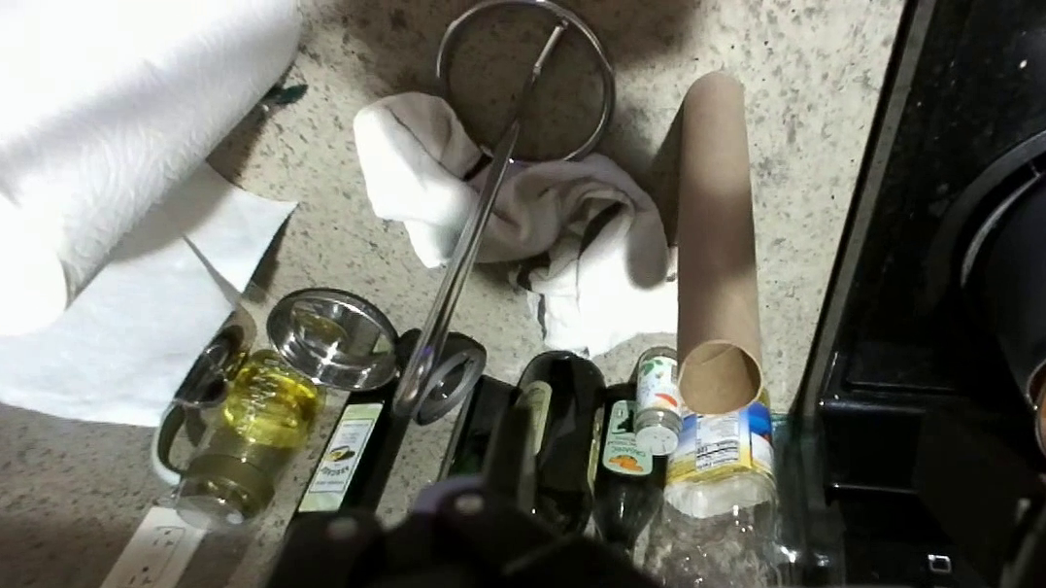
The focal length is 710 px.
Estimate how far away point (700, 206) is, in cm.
39.8
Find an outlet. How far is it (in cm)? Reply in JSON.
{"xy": [141, 581], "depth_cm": 66.5}
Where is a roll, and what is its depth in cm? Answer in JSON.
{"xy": [720, 309], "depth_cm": 33.4}
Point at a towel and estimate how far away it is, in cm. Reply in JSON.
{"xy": [577, 220], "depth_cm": 56.2}
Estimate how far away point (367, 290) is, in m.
0.688
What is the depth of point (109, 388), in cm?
43.4
